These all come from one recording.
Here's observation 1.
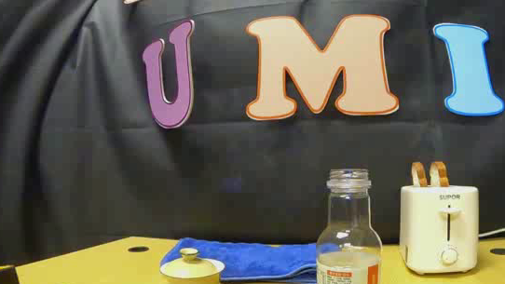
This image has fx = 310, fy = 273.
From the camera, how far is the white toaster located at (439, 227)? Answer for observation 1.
36.7 cm
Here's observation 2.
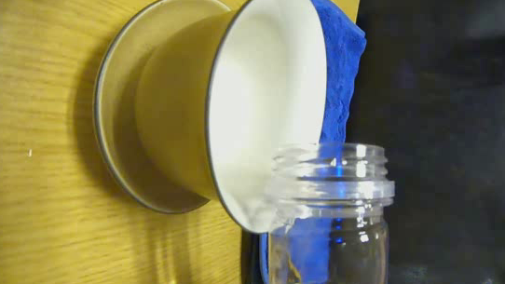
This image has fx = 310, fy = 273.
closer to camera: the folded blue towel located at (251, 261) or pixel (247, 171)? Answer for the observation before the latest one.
the folded blue towel located at (251, 261)
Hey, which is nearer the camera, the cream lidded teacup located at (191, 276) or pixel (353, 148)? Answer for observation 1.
the cream lidded teacup located at (191, 276)
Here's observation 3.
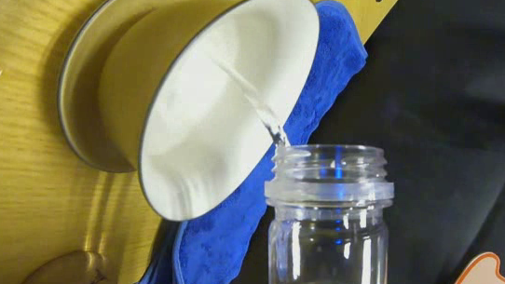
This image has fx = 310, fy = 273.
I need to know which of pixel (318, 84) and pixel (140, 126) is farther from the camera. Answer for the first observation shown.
pixel (140, 126)
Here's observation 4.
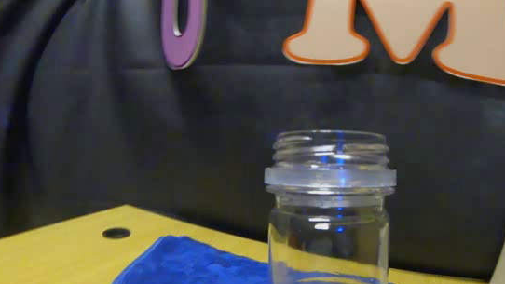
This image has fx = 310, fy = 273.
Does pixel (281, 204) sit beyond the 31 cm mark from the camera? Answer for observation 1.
yep
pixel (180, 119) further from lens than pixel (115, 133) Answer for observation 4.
nope
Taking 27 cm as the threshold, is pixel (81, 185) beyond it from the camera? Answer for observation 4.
yep
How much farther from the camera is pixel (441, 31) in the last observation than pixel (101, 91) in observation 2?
21.8 cm
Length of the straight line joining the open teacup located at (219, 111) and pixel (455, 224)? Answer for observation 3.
39.2 cm
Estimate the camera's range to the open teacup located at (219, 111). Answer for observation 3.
14.3 cm
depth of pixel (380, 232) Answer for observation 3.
7.7 cm
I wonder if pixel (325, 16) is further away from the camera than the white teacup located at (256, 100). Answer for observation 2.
yep
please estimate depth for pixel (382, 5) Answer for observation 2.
43.0 cm
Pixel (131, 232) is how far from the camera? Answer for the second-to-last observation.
21.7 cm
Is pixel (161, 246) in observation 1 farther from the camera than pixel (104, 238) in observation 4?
yep
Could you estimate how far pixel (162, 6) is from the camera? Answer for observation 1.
87.8 cm
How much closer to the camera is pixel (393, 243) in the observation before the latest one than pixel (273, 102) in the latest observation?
8.8 cm
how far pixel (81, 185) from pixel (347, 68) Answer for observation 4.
66.0 cm
